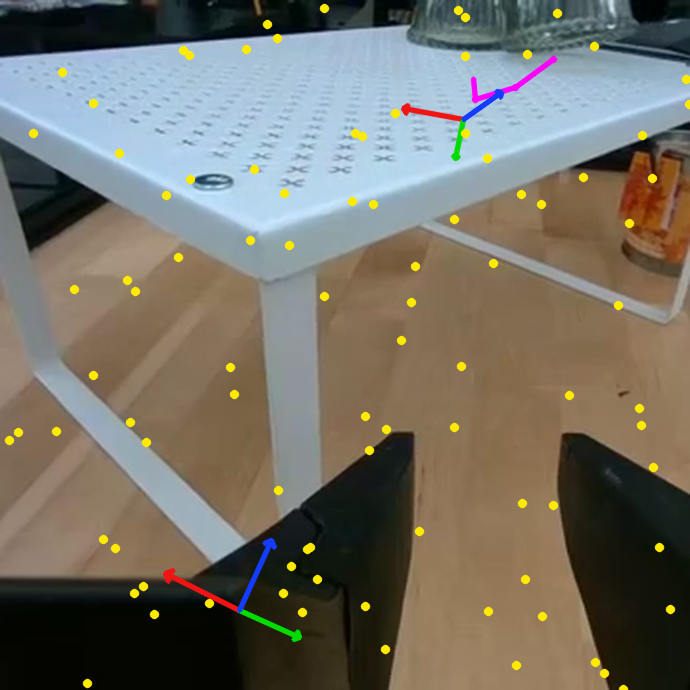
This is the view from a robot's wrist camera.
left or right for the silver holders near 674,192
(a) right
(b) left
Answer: (a)
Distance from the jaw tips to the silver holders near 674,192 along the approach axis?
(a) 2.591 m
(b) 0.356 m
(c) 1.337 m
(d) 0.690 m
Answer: (b)
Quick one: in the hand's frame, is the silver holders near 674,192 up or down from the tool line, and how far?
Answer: Up: 0.012 m
